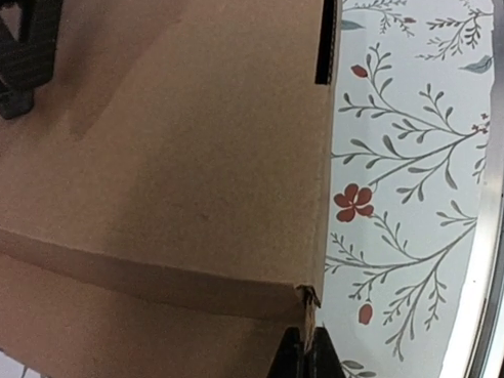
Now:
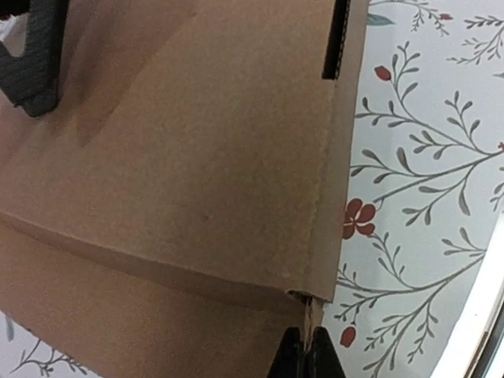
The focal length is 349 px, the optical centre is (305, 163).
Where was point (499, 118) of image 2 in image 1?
[469, 104]
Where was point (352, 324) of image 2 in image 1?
[368, 301]
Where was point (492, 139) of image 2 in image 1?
[465, 123]
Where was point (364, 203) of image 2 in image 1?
[360, 187]
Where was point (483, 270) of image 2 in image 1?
[476, 237]
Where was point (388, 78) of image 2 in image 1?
[365, 75]
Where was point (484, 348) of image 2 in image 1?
[485, 314]
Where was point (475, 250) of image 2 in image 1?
[468, 219]
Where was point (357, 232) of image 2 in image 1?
[357, 214]
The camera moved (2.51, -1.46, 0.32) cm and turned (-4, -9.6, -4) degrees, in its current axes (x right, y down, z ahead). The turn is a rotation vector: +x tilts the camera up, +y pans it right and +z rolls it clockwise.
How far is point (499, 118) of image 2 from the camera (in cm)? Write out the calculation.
In image 1: (469, 104)
Lens distortion: too large to triangulate
Estimated depth ≈ 15.3 cm
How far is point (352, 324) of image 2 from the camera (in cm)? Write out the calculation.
In image 1: (368, 301)
Lens distortion: too large to triangulate
Estimated depth ≈ 12.8 cm
